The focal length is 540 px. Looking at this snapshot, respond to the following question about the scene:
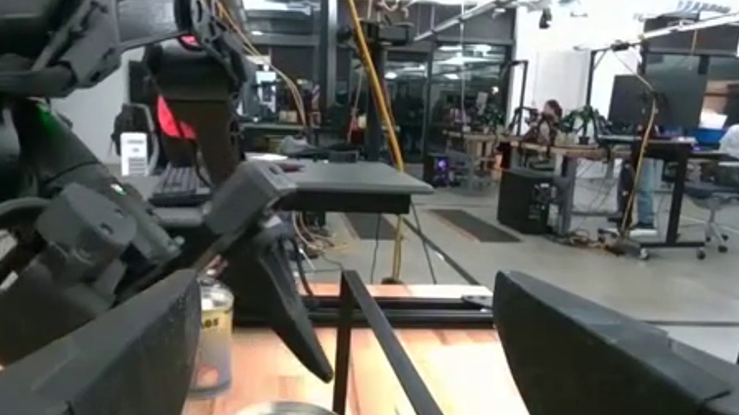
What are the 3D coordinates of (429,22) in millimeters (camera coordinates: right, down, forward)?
(567, -1805, 5260)

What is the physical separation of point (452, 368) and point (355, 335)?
0.139 metres

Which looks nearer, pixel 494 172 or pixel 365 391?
pixel 365 391

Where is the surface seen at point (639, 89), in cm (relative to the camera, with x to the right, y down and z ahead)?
(187.1, -83.0, 396.6)

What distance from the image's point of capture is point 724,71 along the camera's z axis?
525.7cm

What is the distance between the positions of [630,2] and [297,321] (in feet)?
19.219

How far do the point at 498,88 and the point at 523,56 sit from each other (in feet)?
1.220

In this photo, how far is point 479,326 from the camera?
78.1cm

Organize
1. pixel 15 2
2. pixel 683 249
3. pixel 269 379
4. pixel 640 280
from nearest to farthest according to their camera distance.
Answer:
pixel 15 2 → pixel 269 379 → pixel 640 280 → pixel 683 249

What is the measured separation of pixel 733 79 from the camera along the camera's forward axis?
17.234ft

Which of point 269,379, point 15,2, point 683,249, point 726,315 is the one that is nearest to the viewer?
point 15,2

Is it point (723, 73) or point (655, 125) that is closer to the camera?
point (655, 125)

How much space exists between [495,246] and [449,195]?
4.891 feet

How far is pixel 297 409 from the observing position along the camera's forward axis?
11.22 inches

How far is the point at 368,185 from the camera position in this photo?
43.94 inches

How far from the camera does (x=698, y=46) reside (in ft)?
17.351

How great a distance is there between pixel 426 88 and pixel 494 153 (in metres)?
0.958

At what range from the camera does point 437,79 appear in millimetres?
5301

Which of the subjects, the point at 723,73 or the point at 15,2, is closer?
the point at 15,2

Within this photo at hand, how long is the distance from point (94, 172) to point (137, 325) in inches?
8.45

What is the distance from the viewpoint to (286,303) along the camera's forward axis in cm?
25.2

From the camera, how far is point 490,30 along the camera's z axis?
5.252 meters

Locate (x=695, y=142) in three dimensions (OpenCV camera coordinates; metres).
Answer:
(2.221, -0.452, 3.944)
